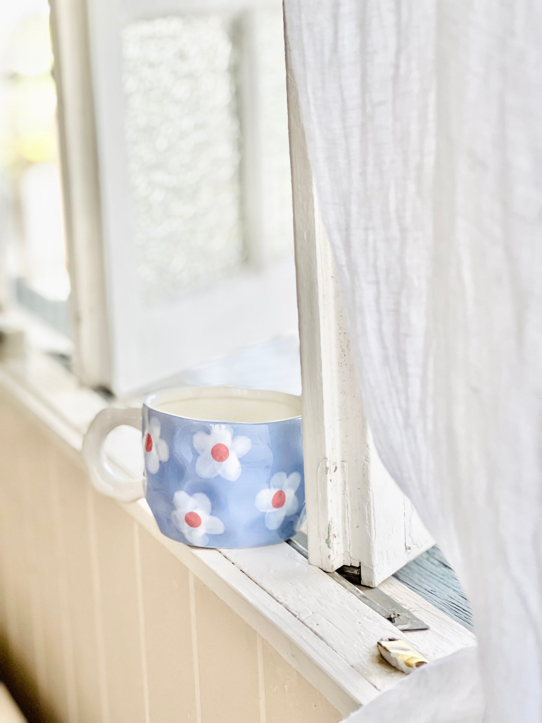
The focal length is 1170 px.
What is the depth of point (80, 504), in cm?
84.5
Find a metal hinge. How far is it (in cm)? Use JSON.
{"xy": [366, 593], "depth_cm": 61.3}
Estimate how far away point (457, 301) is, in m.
0.469
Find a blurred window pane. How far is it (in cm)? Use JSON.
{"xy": [183, 152], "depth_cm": 102.2}
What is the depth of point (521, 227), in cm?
44.7
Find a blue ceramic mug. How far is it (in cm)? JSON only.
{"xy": [211, 463], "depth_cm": 62.7}
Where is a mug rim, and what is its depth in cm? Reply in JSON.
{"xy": [212, 393], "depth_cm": 70.4}
